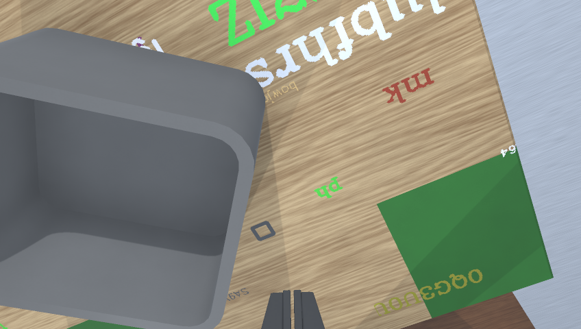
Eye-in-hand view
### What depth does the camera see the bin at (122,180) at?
285 millimeters

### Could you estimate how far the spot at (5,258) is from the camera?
246 millimeters

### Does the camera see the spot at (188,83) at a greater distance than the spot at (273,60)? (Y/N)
N

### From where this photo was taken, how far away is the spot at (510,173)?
284 millimeters

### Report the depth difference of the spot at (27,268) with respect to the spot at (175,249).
-41 millimeters

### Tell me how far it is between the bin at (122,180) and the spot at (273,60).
131 millimeters

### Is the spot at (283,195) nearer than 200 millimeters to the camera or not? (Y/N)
N

